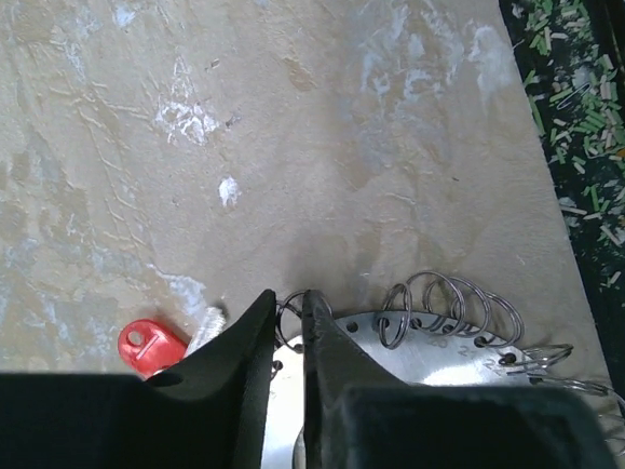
- Does the spot at column 218, row 139 lie beyond 20 centimeters of the camera?
- Nope.
- Give the depth of the spot at column 53, row 61 relative to the camera. Round it. Reply in plain English.
- 17 centimeters or so.
- What distance separates the spot at column 619, row 72 from the spot at column 53, row 61? Round it. Reply in plain English.
- Just about 21 centimeters.
- distance from camera to the spot at column 340, row 29? Round it. Reply in plain English.
- 14 centimeters or so.
- Please tell me the depth of the spot at column 521, row 192 as seen from the camera. Round it. Reply in plain English.
- Around 14 centimeters.
- what is distance of the spot at column 457, row 92 to the camera
Round it. Reply in plain English.
- The spot at column 457, row 92 sits about 14 centimeters away.
- What's the camera depth reading for the spot at column 619, row 72? Round it. Reply in plain English.
- That's 14 centimeters.
- Camera-to-spot at column 571, row 23 range? Round it. Reply in plain English.
- That's 14 centimeters.
